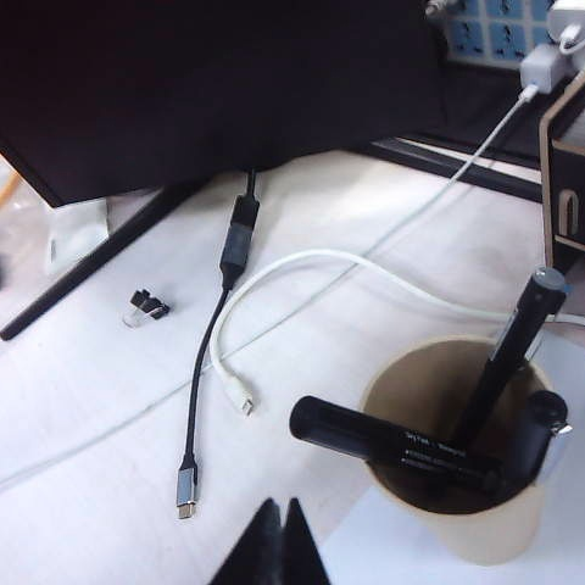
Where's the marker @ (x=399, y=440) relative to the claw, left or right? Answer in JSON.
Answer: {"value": "right"}
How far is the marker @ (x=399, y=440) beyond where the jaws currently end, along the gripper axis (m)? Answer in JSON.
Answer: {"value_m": 0.084}
